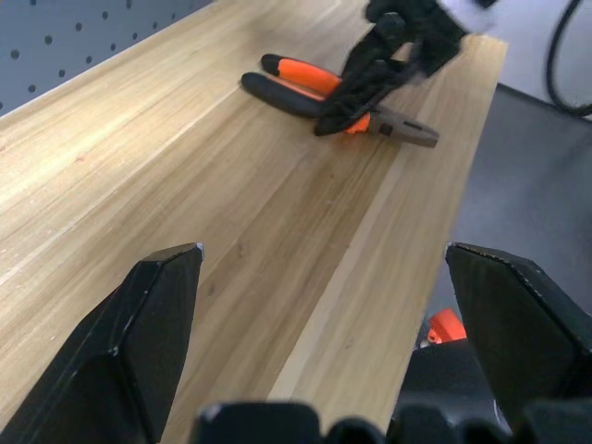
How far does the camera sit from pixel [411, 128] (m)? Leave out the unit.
0.280
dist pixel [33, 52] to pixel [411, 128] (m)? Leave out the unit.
0.261
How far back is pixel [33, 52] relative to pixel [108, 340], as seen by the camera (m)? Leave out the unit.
0.166
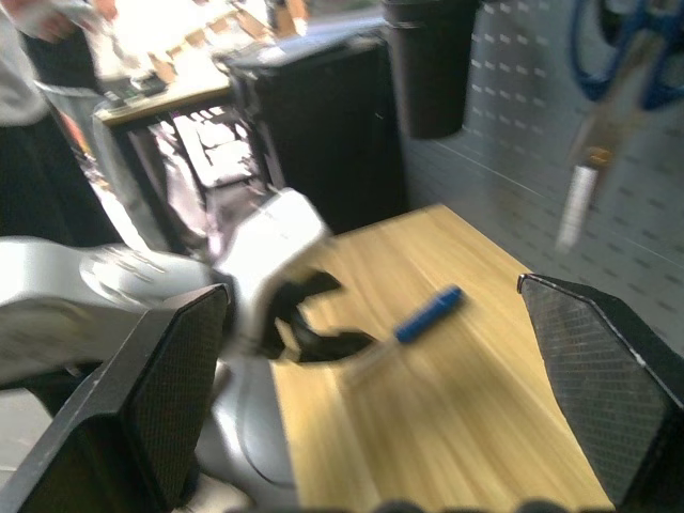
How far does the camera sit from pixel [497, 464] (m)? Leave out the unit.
0.282
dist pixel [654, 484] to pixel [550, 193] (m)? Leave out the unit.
0.354
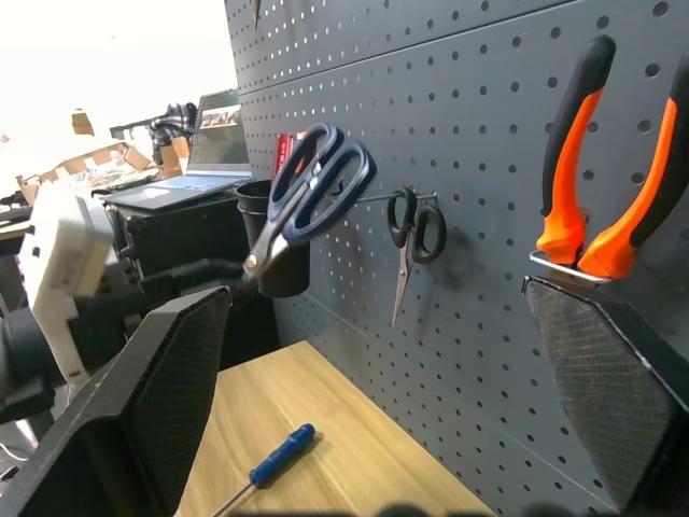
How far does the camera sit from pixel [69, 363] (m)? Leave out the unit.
0.207
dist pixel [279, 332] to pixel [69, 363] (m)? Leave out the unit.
0.595
